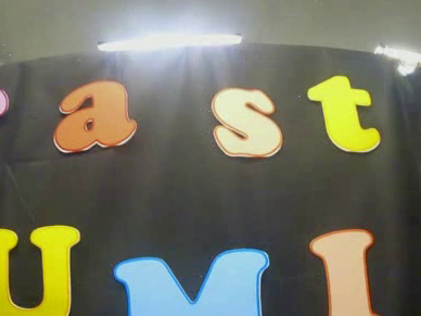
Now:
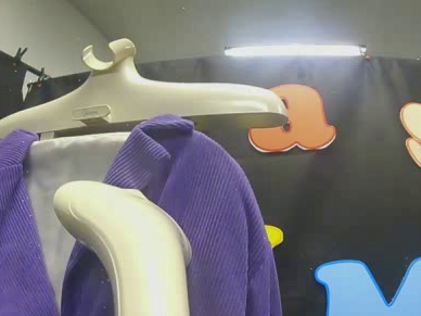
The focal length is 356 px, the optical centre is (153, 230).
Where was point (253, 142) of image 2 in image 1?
[57, 144]
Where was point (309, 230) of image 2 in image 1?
[110, 228]
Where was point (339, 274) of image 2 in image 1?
[137, 272]
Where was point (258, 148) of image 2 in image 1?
[61, 149]
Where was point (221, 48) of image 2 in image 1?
[95, 47]
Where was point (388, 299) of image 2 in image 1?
[192, 296]
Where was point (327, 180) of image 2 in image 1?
[127, 176]
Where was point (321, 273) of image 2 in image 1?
[120, 271]
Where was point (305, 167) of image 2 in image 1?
[105, 165]
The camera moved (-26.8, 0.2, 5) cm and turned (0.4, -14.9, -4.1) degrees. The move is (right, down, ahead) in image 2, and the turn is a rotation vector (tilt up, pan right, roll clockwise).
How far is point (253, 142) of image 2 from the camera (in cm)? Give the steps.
Match in image 1: (57, 144)
Lens distortion: too large to triangulate
Depth by eye ~ 88.5 cm
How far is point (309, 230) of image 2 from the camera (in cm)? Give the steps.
Match in image 1: (110, 228)
Lens distortion: too large to triangulate
Depth by eye ~ 78.5 cm
